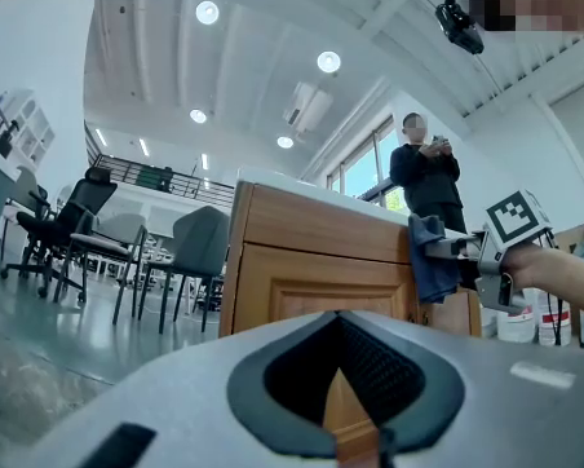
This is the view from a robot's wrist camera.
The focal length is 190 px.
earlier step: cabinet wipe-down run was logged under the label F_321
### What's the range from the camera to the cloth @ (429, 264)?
0.28 m

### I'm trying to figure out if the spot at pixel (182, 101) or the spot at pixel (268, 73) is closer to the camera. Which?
The spot at pixel (268, 73)

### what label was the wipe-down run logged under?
F_321

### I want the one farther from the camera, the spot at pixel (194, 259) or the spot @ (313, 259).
The spot at pixel (194, 259)

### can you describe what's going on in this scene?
it's a bright, high-ceilinged indoor space with a wooden cabinet in the middle and several chairs off to the left. someone in dark clothes stands behind the cabinet, and an arm reaches in from the right with a device that has a black and white marker on it. a blue-grey cloth hangs by the cabinet next to that device.

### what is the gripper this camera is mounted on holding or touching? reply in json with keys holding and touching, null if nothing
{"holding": null, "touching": null}

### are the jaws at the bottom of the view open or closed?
looks like they're open

